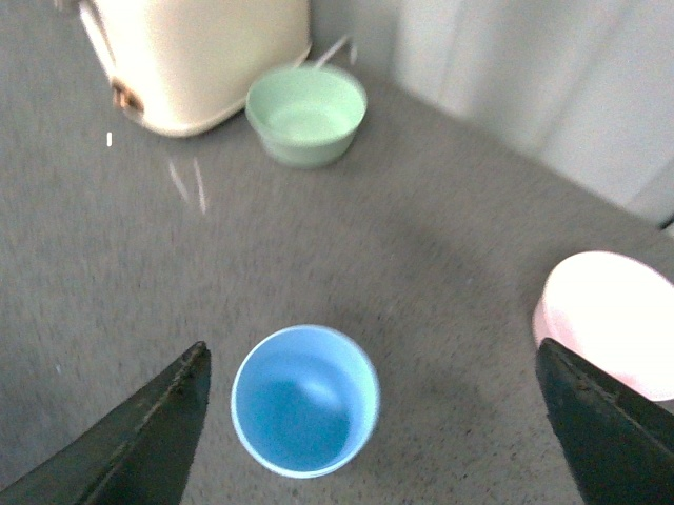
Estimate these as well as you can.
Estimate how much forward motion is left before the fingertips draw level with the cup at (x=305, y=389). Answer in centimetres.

~16.1 cm.

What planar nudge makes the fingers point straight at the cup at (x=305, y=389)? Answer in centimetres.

Left 3.4 cm / down 19.0 cm.

